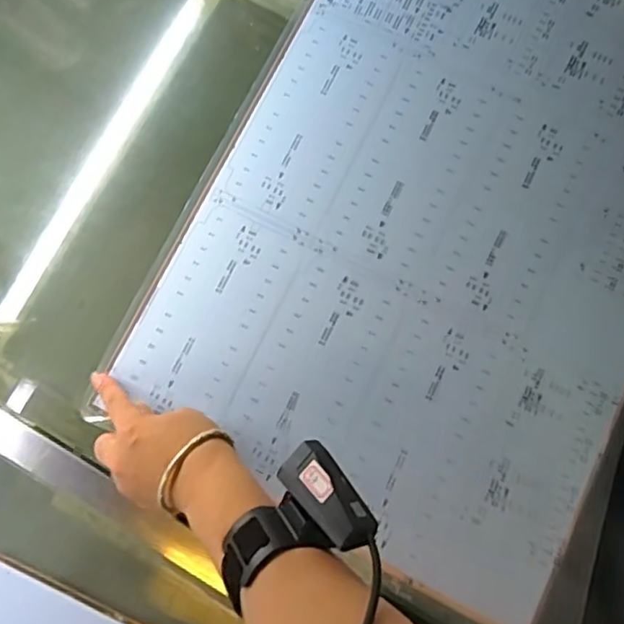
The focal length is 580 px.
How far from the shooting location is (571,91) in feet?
1.667

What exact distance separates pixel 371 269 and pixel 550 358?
0.175m

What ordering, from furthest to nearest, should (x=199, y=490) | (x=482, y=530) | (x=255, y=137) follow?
(x=255, y=137)
(x=482, y=530)
(x=199, y=490)

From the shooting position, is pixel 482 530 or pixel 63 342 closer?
pixel 482 530

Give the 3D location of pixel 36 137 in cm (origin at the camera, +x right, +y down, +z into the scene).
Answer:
(-26.0, -16.6, 54.0)

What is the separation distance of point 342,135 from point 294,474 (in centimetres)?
29.5

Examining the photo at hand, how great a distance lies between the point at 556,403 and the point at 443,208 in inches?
7.59

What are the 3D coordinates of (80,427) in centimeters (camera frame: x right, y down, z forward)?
(-20.1, 9.7, 54.3)

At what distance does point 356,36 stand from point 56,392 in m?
0.426

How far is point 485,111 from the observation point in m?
0.514

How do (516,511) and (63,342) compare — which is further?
(63,342)

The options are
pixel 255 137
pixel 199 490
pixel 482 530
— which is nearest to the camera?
pixel 199 490

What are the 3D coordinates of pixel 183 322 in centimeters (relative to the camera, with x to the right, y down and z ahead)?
(-11.3, 0.7, 52.9)

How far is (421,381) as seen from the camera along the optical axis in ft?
1.691

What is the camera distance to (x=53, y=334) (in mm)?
542

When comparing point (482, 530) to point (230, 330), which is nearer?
point (482, 530)

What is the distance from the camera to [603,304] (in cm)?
50.8

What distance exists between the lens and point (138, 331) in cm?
53.3

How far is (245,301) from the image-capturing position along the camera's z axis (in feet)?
1.729

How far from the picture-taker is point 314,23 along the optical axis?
1.712 feet

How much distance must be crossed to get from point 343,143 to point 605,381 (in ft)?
1.025

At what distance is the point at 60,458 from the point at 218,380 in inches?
5.81

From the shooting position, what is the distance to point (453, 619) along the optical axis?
451 mm
